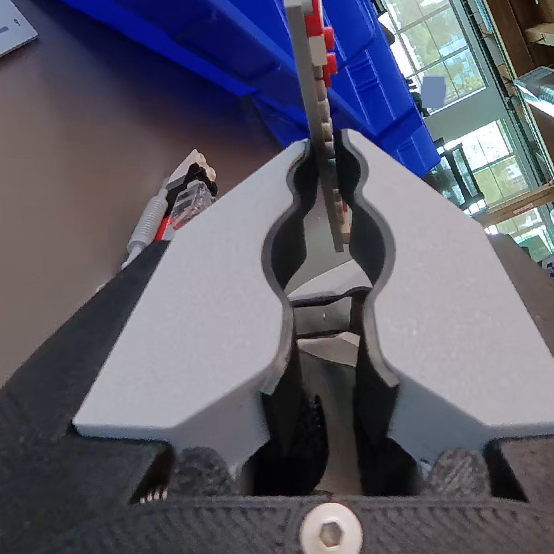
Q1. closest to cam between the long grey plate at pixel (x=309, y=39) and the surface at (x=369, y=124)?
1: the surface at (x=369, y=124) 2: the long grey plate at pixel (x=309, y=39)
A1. 2: the long grey plate at pixel (x=309, y=39)

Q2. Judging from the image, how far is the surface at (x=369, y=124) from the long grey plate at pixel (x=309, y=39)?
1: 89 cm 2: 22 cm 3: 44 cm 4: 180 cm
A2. 3: 44 cm

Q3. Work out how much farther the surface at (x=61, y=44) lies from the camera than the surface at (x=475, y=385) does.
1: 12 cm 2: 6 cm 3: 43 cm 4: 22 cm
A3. 1: 12 cm

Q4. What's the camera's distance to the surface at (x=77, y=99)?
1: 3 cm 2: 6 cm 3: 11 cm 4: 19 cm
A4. 4: 19 cm

